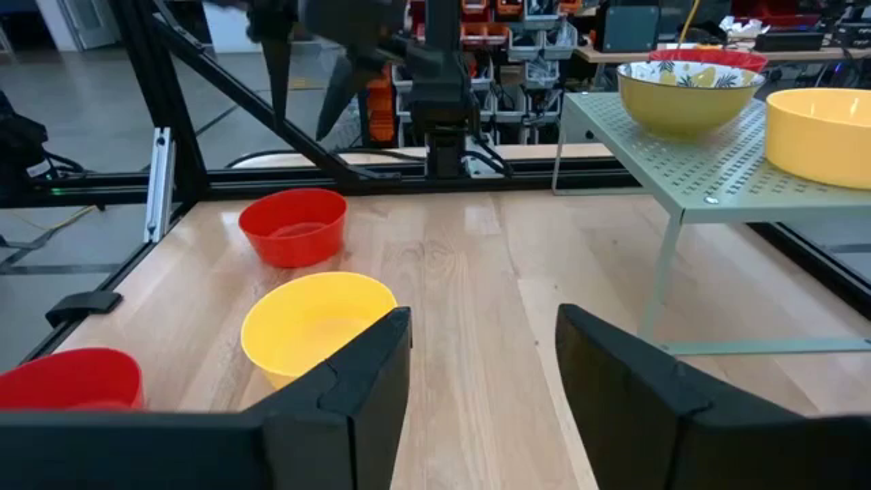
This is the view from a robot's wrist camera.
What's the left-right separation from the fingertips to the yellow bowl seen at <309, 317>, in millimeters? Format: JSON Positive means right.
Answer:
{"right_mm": -125}
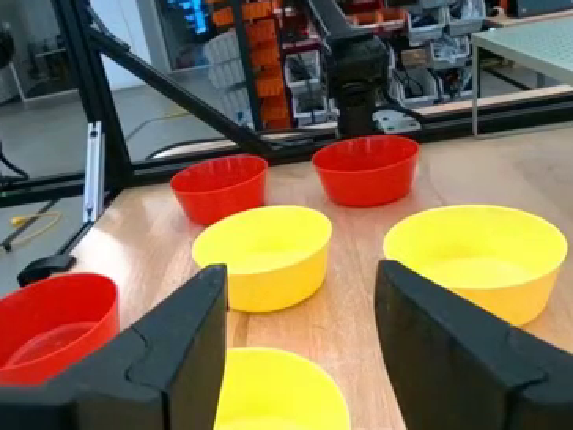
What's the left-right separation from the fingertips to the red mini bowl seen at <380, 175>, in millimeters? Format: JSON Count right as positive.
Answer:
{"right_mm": 126}
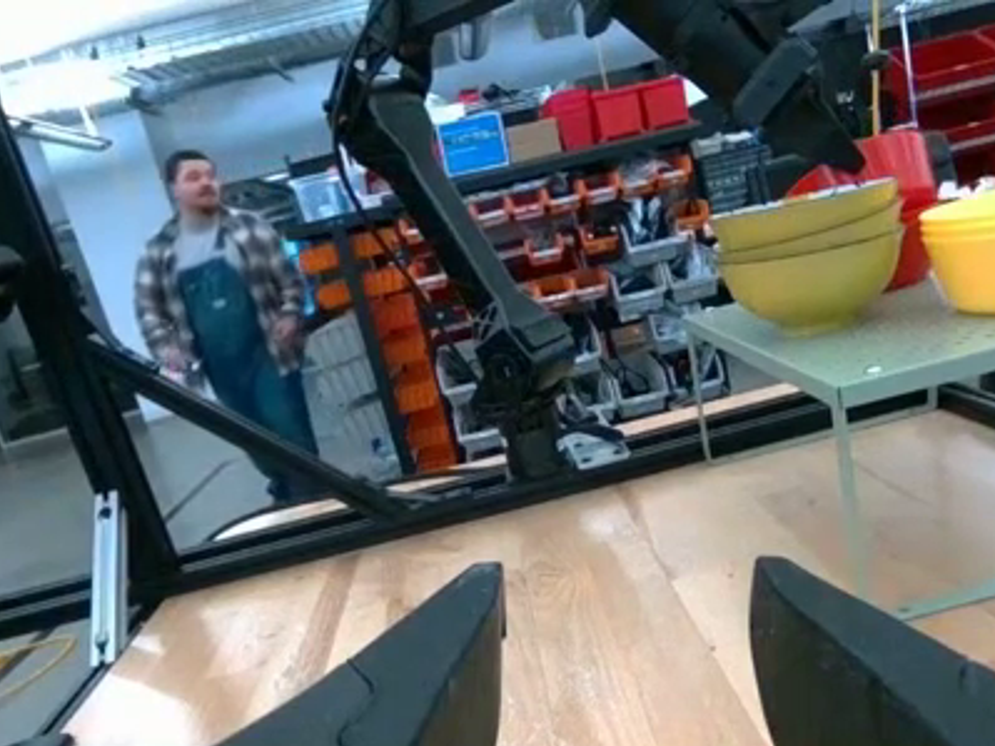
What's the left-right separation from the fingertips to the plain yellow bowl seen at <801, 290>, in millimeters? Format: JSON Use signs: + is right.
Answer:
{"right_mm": 146}
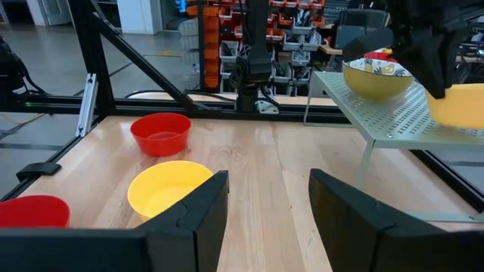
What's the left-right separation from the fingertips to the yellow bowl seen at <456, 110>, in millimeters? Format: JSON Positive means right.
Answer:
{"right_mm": 256}
